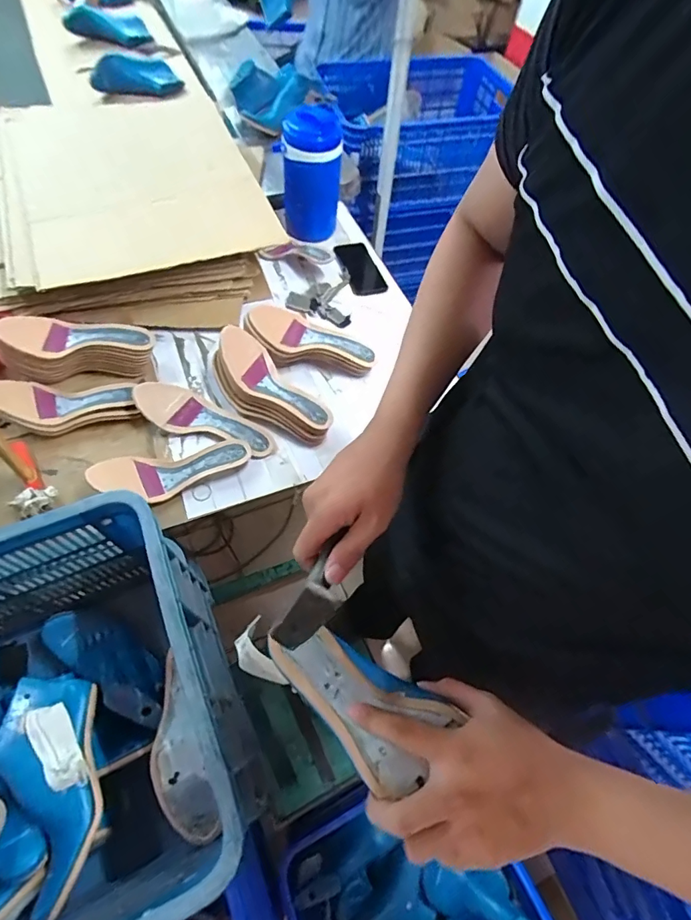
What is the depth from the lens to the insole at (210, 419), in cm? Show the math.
Opposite edges: (133, 399), (273, 440)
True span across the line of sight: about 25.2 cm
Span in pixels = sqrt((273 - 133)^2 + (440 - 399)^2) = 146 px
Focal length: about 460 px
Distance from the camera = focal length * true span / span in pixels = 460 * 25.2 / 146 = 79.4 cm
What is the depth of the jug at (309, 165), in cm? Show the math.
Opposite edges: (310, 104), (316, 243)
True span across the line of sight: about 30.8 cm
Span in pixels = sqrt((316 - 310)^2 + (243 - 104)^2) = 139 px
Distance from the camera = focal length * true span / span in pixels = 460 * 30.8 / 139 = 101.9 cm
